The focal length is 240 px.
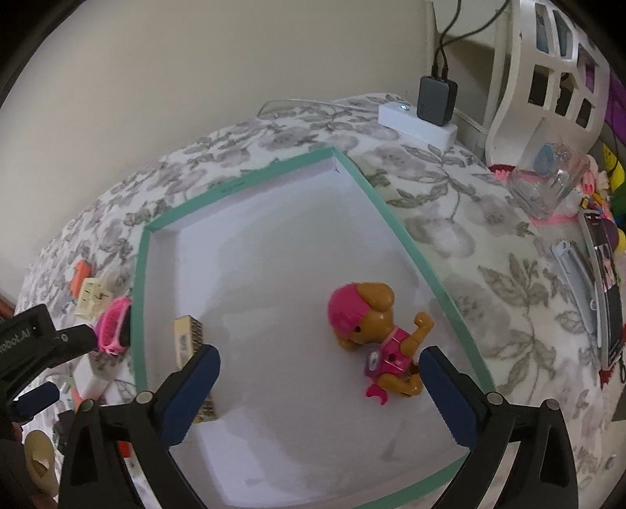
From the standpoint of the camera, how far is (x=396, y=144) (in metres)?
0.272

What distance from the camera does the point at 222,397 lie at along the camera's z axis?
15.1 centimetres

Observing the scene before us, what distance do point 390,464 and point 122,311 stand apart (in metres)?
0.267

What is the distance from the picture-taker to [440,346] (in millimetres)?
148

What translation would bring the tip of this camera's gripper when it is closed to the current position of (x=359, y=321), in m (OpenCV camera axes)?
(0.023, -0.011, 0.004)

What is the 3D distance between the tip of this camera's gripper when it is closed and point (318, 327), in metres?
0.039

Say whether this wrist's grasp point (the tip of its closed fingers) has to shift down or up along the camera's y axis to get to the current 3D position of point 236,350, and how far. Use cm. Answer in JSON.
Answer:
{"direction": "down", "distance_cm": 1.9}

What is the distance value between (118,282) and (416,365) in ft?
1.077

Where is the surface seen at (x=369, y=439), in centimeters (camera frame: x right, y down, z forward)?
(3.3, 10.5, 12.6)

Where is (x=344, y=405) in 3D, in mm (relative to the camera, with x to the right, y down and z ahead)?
(18, 84, 140)

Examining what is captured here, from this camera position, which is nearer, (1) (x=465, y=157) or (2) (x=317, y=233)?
(2) (x=317, y=233)

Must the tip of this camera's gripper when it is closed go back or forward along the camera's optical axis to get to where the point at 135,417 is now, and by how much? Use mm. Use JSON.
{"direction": "back", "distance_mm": 79}

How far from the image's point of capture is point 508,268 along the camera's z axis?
0.556ft

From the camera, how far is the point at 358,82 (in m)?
0.367

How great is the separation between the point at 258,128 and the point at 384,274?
0.330m

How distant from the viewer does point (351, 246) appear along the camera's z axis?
0.651 ft

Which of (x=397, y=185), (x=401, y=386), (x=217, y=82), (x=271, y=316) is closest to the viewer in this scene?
(x=401, y=386)

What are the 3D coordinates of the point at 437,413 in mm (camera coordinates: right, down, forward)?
(80, 92, 127)

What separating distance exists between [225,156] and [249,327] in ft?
0.886

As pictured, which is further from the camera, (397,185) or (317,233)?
(397,185)

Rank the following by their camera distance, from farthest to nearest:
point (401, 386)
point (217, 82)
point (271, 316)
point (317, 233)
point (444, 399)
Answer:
point (217, 82), point (317, 233), point (271, 316), point (401, 386), point (444, 399)

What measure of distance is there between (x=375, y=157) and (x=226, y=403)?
0.295 m

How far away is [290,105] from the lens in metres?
0.382

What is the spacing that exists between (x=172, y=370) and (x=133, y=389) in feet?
0.199

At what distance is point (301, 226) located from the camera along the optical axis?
21.7 centimetres

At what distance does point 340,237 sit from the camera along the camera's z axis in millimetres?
205

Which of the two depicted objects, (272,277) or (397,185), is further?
(397,185)
